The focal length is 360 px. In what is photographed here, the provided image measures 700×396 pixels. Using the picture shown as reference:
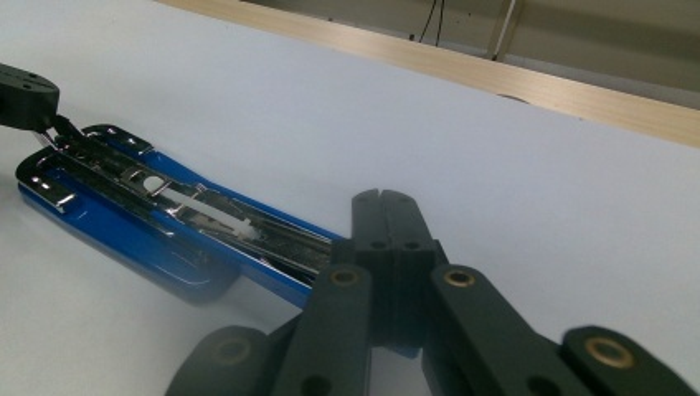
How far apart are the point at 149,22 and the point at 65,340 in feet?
1.02

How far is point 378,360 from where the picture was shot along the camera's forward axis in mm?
134

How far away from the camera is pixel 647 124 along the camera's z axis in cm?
28.5

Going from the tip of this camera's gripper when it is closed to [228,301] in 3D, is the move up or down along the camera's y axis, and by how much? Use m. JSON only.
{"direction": "down", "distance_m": 0.037}

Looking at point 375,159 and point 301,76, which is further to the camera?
point 301,76

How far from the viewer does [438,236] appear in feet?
0.58

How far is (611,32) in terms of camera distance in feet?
3.66

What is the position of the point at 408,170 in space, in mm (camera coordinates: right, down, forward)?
(34, -15, 208)

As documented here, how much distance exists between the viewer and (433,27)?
127.8 centimetres

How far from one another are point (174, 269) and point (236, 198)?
0.04m

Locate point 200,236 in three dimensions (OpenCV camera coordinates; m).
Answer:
(-0.056, 0.015, 0.135)

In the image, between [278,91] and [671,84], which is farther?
[671,84]

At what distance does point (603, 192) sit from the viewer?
0.656ft

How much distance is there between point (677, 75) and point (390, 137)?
4.539 ft

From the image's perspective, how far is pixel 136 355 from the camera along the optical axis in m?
0.13

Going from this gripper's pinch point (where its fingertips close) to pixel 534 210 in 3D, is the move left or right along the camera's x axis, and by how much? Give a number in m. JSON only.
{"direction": "right", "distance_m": 0.089}

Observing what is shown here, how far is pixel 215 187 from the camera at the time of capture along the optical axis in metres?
0.15

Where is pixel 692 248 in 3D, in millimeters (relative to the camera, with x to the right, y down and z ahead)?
(168, 25, 174)

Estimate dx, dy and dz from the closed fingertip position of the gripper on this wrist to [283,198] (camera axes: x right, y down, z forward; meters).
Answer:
(-0.044, -0.006, 0.078)

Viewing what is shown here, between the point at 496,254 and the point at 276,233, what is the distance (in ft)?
0.34

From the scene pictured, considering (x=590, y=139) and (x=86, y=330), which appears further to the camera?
(x=590, y=139)

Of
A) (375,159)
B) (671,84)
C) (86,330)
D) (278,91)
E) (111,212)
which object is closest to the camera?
(86,330)

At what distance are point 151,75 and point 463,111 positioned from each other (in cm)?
23.6

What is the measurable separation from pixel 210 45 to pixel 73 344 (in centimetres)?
25.7

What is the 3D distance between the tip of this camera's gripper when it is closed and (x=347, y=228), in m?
0.07

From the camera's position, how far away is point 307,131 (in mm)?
231

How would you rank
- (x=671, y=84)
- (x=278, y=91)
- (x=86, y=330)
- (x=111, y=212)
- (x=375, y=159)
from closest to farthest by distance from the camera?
(x=86, y=330), (x=111, y=212), (x=375, y=159), (x=278, y=91), (x=671, y=84)
